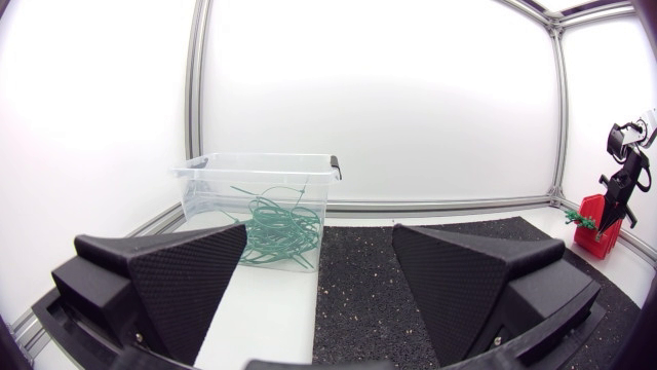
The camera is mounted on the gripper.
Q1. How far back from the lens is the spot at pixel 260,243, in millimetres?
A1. About 359 mm.

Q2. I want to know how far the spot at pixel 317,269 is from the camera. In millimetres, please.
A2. That's 364 mm.

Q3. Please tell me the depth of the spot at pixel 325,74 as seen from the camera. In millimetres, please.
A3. It's about 578 mm away.

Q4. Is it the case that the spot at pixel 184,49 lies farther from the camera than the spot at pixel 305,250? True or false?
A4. true

